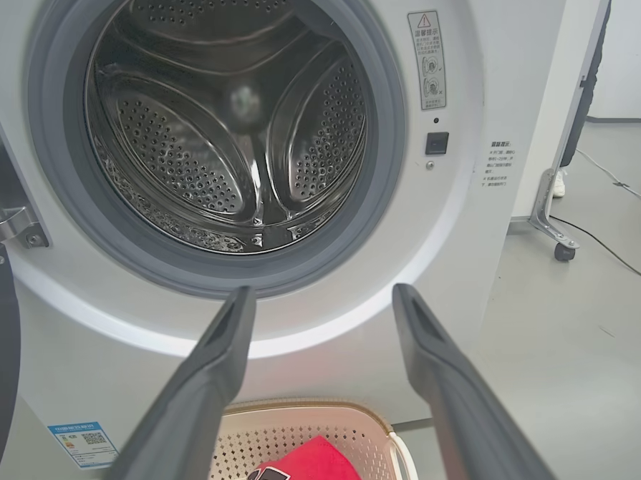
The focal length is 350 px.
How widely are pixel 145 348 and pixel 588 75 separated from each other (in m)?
1.276

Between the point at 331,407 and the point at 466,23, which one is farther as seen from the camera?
the point at 331,407

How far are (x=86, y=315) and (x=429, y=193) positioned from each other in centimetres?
38.9

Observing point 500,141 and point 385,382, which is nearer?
point 500,141

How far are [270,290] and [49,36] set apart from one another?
30.1 centimetres

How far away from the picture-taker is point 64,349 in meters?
0.377

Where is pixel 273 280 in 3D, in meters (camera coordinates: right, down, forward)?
(-0.054, 0.047, 0.402)

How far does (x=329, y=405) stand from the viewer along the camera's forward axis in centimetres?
44.8

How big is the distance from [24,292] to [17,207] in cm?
9.6

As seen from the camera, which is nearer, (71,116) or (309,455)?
(71,116)

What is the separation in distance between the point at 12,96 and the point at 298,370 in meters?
0.405

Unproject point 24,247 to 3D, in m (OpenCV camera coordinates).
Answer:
(-0.283, 0.007, 0.325)

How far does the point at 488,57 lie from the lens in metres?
0.307

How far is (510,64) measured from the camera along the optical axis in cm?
31.0

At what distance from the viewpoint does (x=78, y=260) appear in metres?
0.348

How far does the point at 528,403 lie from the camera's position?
0.696 m

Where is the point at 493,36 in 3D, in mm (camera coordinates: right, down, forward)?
(146, -172, 299)

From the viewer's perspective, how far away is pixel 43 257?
0.335 m

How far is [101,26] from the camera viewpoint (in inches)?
11.46

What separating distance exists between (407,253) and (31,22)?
15.64 inches

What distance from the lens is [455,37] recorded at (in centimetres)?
30.5
